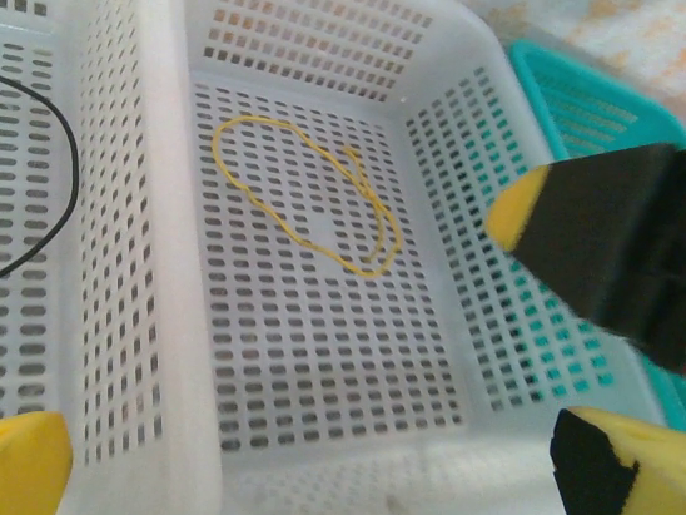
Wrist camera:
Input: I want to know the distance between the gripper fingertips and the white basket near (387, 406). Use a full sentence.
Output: From the end effector fingertips to the white basket it is 22.6 cm.
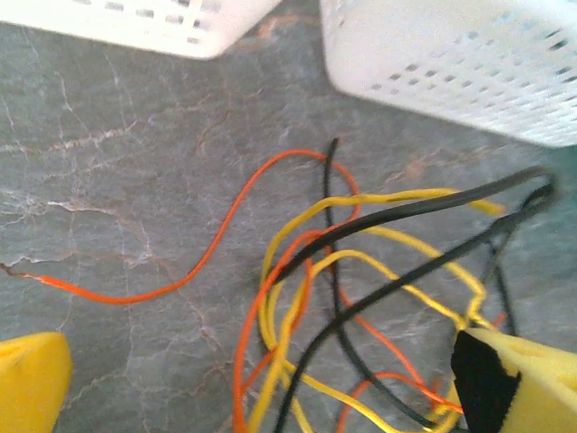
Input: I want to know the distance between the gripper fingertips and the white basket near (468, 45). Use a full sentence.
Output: From the end effector fingertips to the white basket near (468, 45) it is 13.5 cm.
